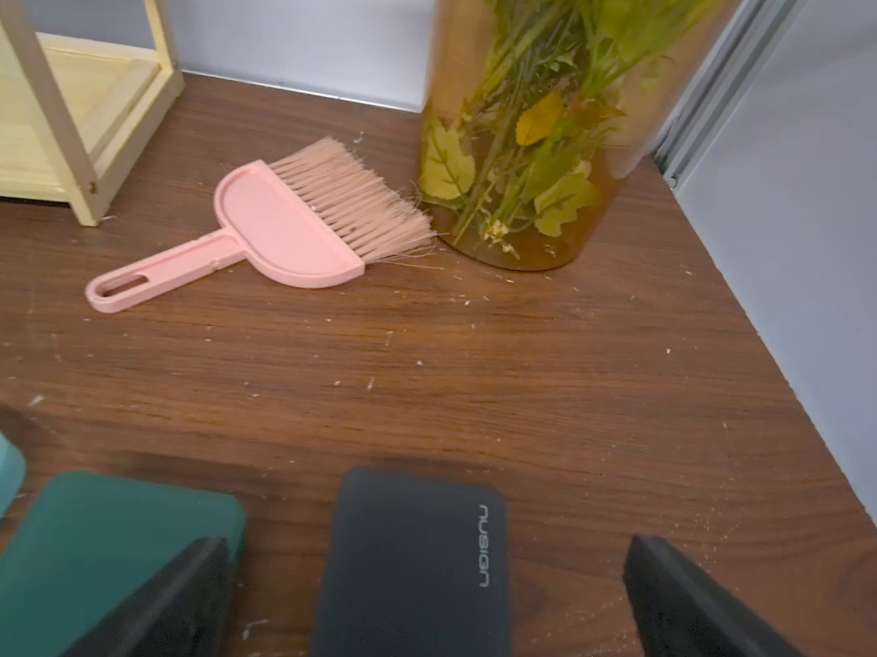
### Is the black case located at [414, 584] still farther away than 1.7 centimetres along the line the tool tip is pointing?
yes

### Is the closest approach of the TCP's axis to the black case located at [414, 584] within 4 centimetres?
no

